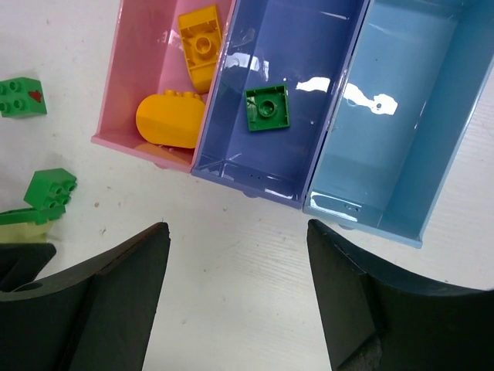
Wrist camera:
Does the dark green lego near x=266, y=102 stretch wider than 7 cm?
no

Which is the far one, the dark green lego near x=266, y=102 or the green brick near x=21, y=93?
It's the green brick.

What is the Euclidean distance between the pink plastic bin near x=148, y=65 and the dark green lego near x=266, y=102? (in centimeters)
Looks like 9.8 cm.

